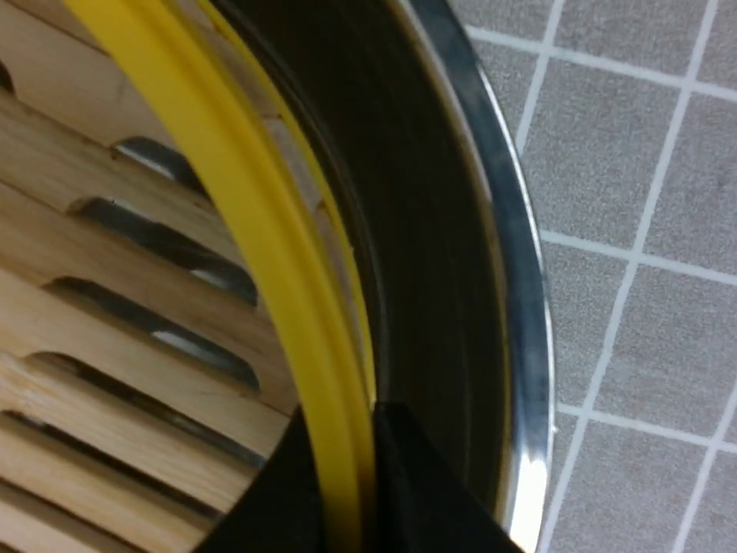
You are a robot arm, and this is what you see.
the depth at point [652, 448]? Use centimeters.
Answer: 20.6 centimeters
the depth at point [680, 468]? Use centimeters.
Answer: 20.7 centimeters
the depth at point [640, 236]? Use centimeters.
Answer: 19.5 centimeters
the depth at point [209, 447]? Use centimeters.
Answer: 12.2 centimeters
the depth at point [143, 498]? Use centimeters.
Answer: 12.1 centimeters
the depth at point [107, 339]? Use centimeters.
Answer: 11.4 centimeters
